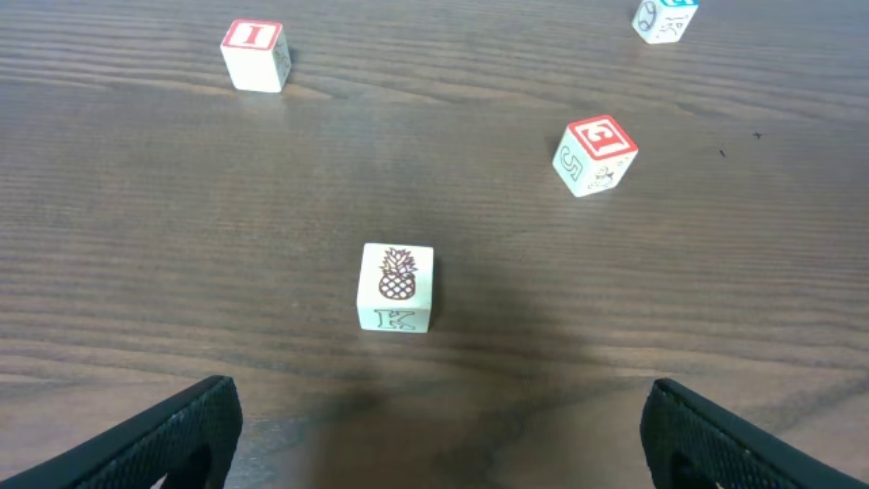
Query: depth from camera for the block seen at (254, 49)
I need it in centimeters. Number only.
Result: 25.9
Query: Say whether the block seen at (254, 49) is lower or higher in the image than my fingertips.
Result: higher
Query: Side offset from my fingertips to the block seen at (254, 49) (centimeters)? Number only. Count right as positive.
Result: -10.8
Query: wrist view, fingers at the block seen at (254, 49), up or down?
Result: up
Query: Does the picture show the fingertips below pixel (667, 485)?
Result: no
